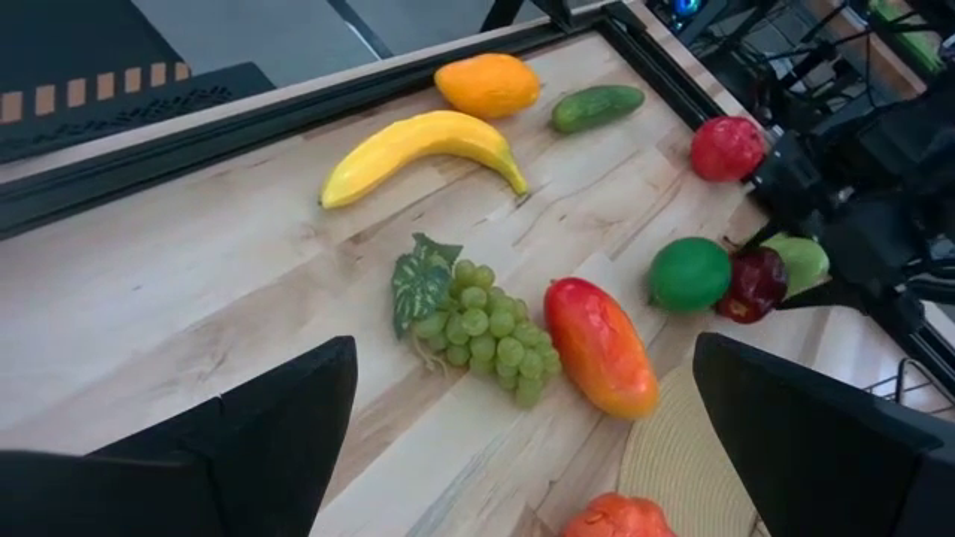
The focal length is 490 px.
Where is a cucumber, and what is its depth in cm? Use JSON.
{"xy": [591, 106], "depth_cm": 53.3}
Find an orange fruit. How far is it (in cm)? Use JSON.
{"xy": [488, 82], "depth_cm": 45.3}
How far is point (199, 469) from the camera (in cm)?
5.7
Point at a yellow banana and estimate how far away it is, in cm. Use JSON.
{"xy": [442, 132], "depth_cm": 41.1}
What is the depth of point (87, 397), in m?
0.247
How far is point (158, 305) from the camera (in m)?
0.282
